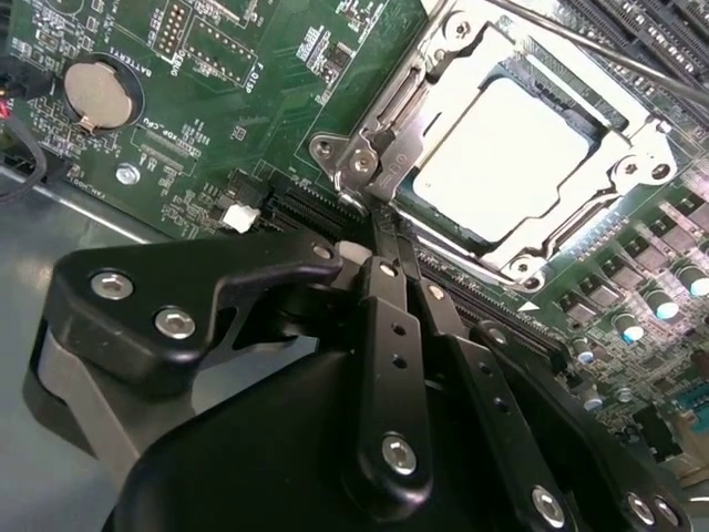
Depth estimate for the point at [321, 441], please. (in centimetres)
6.7
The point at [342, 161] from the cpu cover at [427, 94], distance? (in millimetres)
33
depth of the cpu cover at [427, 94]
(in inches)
4.9
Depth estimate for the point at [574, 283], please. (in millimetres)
169
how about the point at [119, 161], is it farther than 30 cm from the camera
No.
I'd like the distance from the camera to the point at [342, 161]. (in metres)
0.141
